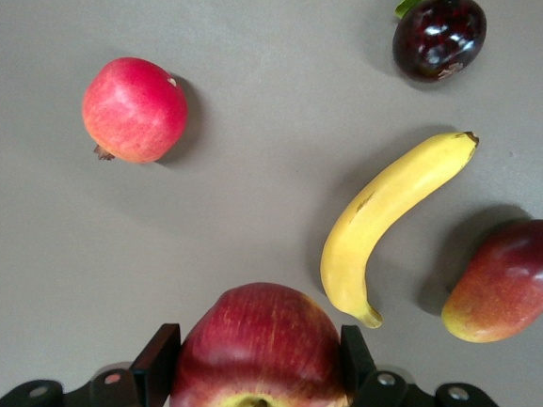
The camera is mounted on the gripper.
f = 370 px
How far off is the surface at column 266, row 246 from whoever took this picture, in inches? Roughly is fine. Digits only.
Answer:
14
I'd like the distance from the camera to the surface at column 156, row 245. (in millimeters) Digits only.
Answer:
364
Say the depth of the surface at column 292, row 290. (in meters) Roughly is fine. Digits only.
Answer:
0.15
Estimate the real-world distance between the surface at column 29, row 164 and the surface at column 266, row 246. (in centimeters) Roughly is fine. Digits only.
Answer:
25
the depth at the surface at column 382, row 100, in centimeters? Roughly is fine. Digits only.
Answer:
30
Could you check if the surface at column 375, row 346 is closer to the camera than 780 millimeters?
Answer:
Yes
